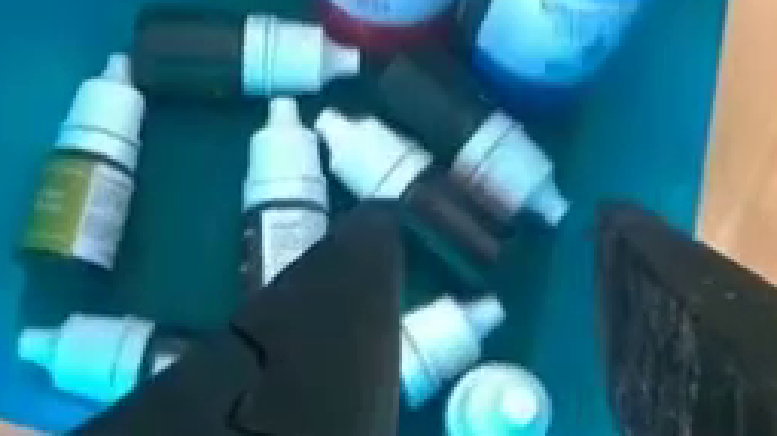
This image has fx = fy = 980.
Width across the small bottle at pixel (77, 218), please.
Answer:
Just about 1.6cm.
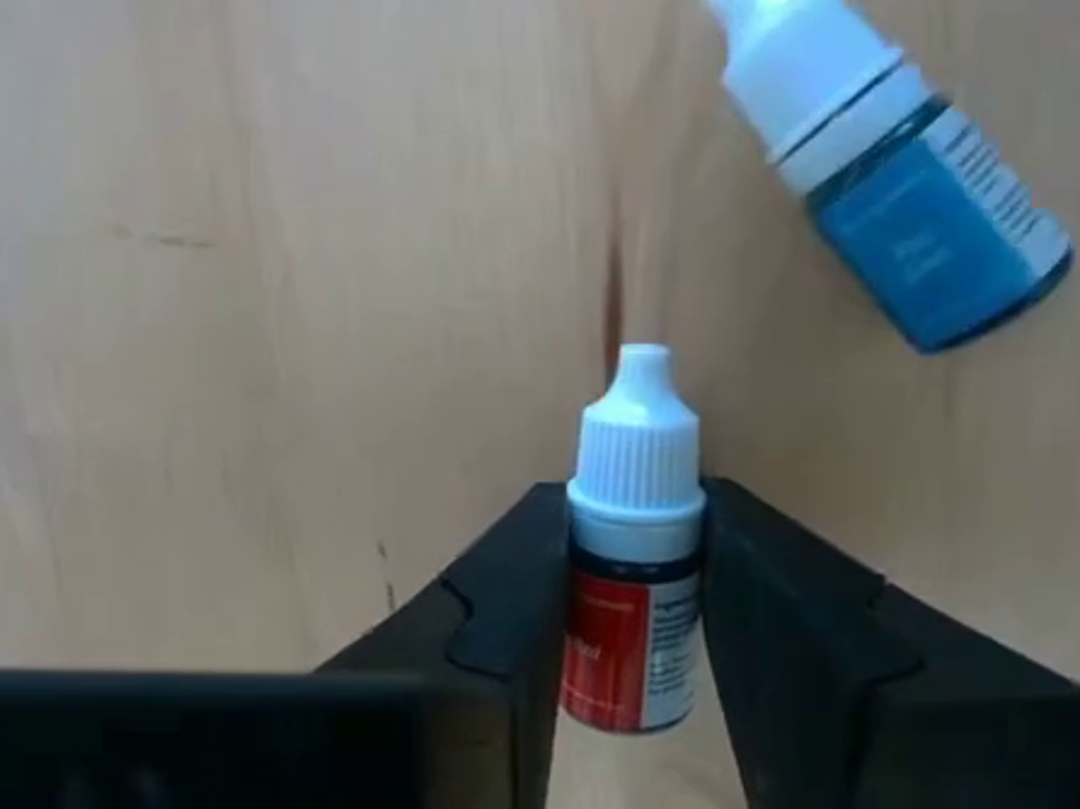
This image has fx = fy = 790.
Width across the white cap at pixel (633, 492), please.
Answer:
Just about 1.4cm.
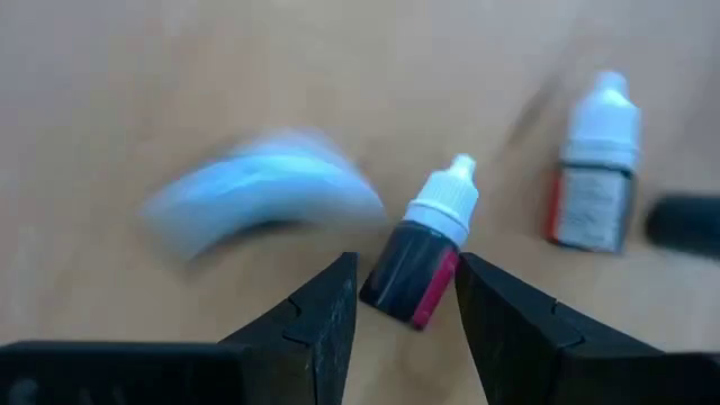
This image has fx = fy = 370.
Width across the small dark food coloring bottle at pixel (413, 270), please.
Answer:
Just about 1.7cm.
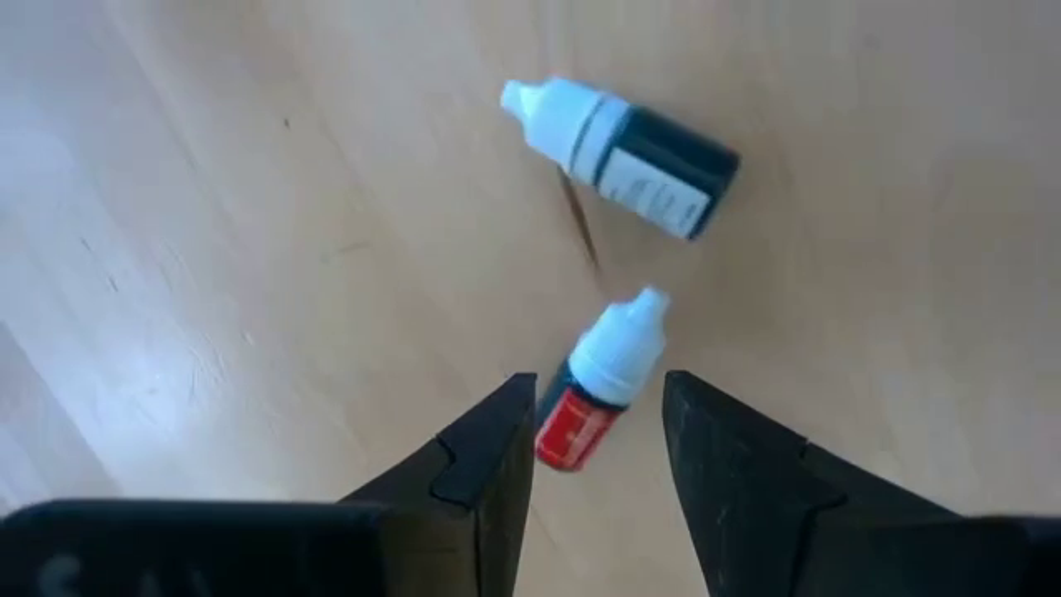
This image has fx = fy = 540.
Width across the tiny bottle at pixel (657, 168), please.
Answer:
Just about 1.8cm.
